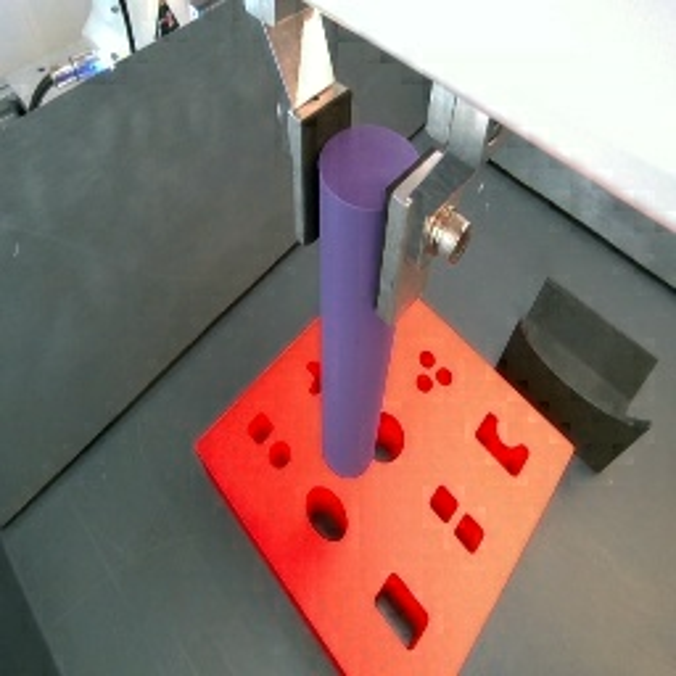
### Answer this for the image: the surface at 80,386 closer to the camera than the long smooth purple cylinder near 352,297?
no

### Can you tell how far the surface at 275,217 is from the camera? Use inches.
about 18.9 inches

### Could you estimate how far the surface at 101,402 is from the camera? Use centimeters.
about 38.7 centimeters

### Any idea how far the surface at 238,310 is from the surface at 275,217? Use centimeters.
about 9.2 centimeters

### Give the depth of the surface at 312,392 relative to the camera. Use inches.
about 14.9 inches

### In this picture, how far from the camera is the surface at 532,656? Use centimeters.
about 32.3 centimeters

